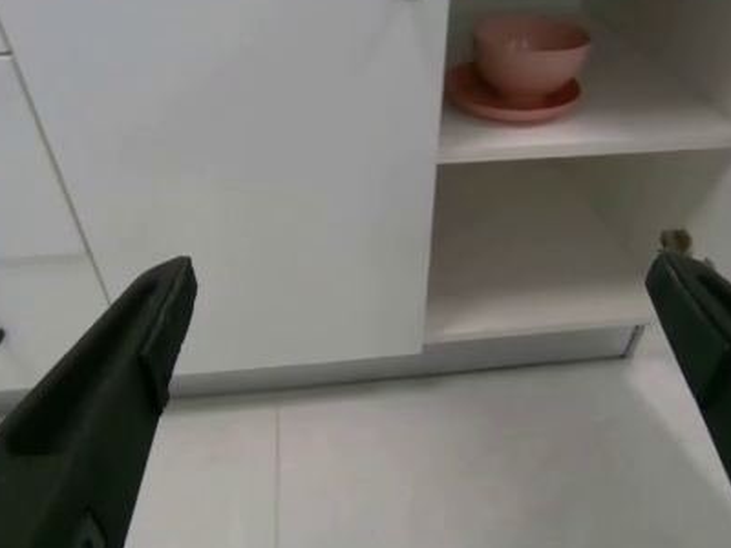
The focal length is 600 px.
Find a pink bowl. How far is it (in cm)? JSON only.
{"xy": [529, 73], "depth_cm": 67.9}
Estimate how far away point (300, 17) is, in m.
0.517
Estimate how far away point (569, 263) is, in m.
0.923
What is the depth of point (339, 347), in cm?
78.1
